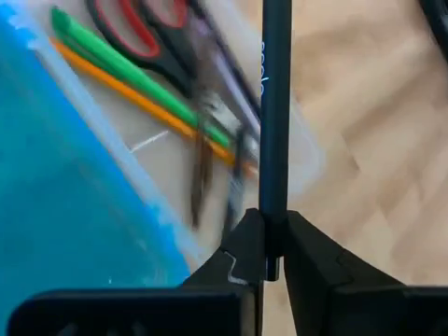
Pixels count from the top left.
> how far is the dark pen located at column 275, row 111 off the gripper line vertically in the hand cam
4.0 cm up
